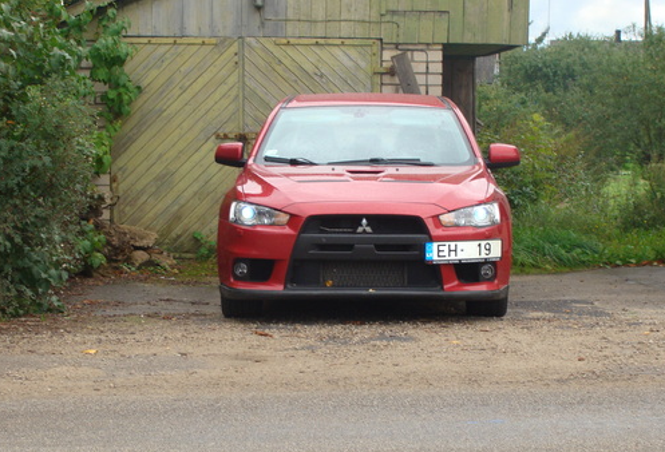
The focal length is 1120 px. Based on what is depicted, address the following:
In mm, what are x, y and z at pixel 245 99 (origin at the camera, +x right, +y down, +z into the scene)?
(-982, -1428, 12605)

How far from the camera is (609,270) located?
11913mm

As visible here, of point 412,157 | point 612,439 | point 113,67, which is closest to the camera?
point 612,439

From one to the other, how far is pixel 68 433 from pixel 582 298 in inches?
221

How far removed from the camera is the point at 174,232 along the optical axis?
499 inches

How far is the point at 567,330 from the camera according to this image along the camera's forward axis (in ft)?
24.7

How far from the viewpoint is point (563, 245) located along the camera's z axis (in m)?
12.5

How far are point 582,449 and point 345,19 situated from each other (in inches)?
344

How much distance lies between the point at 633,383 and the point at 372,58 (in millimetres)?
7430

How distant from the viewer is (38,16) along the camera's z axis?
31.4ft

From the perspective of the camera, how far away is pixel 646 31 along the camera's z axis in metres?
28.9

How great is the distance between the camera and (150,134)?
12613mm

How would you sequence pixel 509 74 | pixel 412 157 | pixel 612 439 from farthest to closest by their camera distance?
pixel 509 74
pixel 412 157
pixel 612 439

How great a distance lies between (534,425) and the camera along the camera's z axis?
5.07 metres

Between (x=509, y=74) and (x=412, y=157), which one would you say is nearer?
(x=412, y=157)

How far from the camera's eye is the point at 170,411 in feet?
17.4

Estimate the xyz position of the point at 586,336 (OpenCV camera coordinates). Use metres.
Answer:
(1.65, 0.71, 7.31)

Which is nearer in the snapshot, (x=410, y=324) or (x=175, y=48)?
(x=410, y=324)

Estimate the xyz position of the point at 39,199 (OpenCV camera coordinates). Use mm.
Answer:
(-2147, -191, 8149)

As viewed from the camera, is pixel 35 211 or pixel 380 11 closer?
pixel 35 211

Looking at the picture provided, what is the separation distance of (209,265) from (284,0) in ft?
10.2

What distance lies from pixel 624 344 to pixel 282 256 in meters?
2.31

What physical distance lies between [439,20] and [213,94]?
2722 mm
